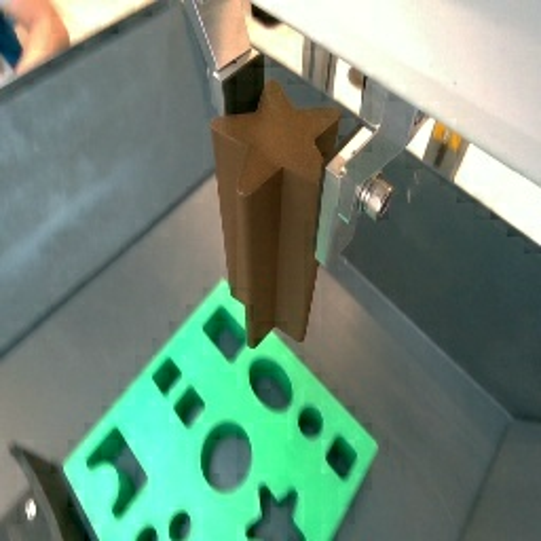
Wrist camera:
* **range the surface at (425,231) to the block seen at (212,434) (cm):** 28.9
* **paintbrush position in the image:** Not in the image
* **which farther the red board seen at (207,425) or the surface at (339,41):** Red board not visible
